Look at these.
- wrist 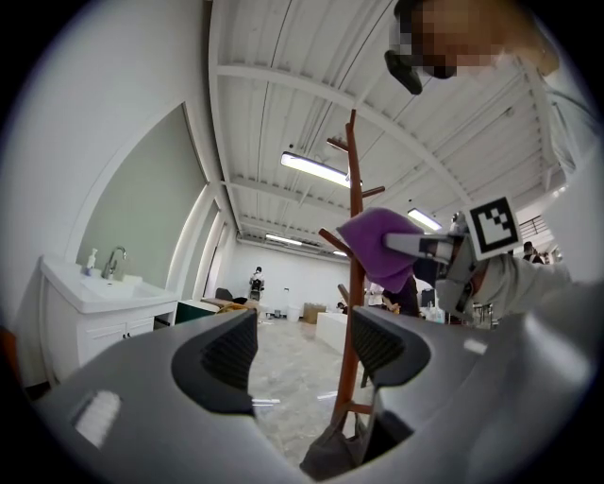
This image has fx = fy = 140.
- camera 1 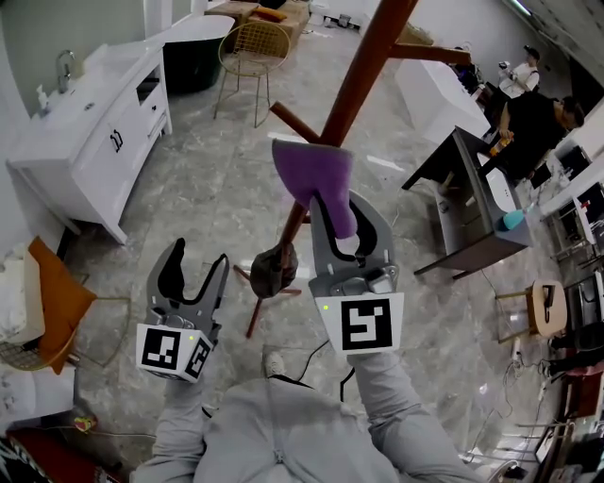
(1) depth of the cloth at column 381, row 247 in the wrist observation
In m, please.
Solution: approx. 0.22 m
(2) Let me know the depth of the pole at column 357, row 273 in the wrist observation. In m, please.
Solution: approx. 0.28 m
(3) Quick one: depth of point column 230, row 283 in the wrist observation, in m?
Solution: approx. 4.09 m
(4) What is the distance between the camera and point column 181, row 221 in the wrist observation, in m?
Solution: approx. 1.64 m
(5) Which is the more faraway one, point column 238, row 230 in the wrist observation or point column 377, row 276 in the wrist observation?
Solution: point column 238, row 230 in the wrist observation
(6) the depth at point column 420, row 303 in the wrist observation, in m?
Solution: approx. 3.42 m
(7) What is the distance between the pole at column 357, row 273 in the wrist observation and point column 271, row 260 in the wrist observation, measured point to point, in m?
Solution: approx. 4.56 m
